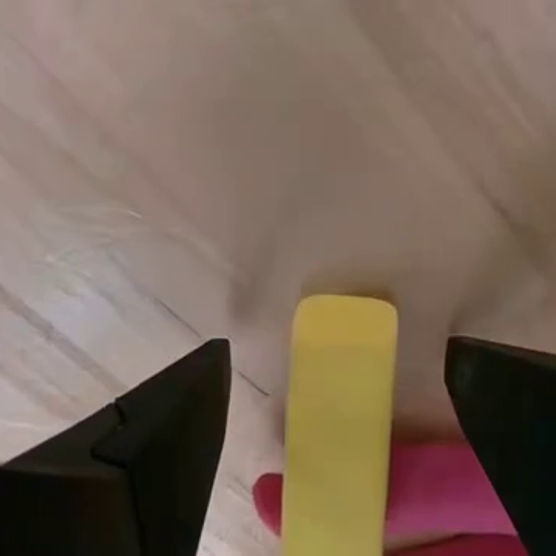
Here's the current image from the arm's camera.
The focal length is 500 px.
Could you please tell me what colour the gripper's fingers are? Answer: Black
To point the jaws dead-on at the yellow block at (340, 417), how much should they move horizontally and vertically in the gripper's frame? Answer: Correction is 0.002 m left and 0.005 m down.
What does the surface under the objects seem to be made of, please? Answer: It seems to be made of wood or a wood-effect material.
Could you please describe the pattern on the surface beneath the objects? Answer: It has a wood-grain look, with streaks running diagonally across it.
